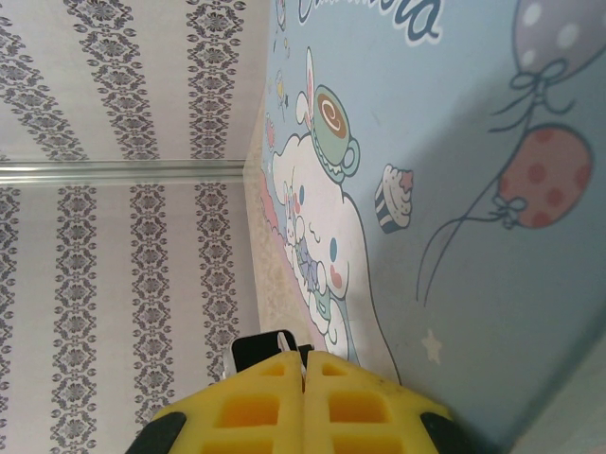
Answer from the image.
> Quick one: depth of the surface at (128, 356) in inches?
27.6
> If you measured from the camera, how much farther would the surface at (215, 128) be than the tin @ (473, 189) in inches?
25.5
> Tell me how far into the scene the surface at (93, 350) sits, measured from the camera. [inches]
27.1
